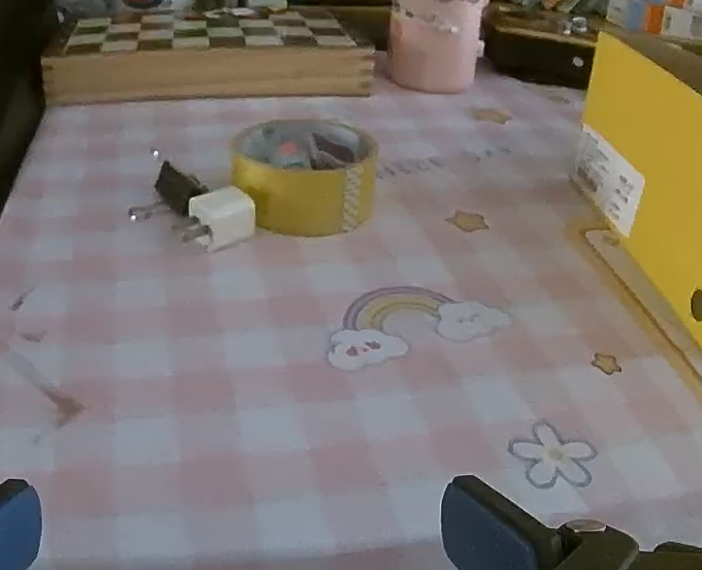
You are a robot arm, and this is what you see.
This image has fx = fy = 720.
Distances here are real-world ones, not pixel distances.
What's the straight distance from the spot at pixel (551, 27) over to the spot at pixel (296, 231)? around 43.6 centimeters
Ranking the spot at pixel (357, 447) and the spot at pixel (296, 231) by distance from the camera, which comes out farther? the spot at pixel (296, 231)
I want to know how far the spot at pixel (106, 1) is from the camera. around 78.5 centimeters
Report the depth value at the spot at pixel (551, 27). around 69.8 centimeters
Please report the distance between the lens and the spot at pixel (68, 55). around 54.9 centimeters
